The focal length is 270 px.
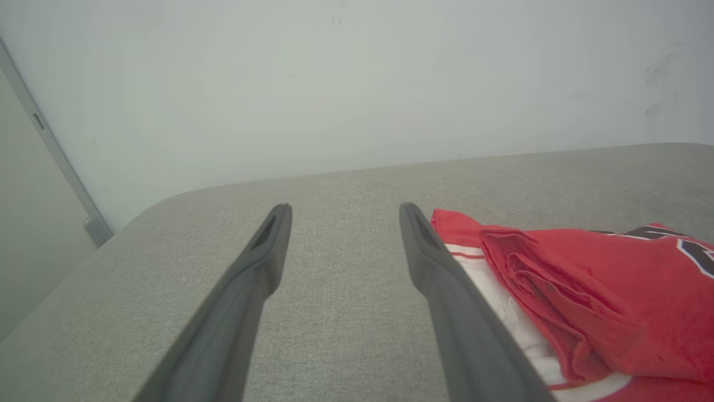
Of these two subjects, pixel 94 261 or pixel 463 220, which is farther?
pixel 94 261

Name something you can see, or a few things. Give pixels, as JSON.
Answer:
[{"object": "garment", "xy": [602, 302]}]

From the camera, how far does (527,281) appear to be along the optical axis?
20.3cm

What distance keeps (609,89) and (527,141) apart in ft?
0.689

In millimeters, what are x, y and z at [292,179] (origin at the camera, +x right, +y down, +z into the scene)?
(-117, -22, 497)

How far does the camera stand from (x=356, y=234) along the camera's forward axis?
32.0 centimetres

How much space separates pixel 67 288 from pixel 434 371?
1.388 feet

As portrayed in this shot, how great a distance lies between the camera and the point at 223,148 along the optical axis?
65.8cm

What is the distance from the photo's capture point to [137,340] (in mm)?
230

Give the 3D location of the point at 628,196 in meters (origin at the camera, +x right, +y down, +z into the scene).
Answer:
(0.345, 0.006, 0.333)

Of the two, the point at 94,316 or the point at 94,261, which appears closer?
the point at 94,316

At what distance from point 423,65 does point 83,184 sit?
0.919 m

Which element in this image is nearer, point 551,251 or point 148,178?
point 551,251

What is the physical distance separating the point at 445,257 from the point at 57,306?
428 millimetres

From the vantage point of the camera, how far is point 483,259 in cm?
24.3

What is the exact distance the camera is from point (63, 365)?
215mm

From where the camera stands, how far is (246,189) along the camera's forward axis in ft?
1.575

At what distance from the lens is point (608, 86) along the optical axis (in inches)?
23.84
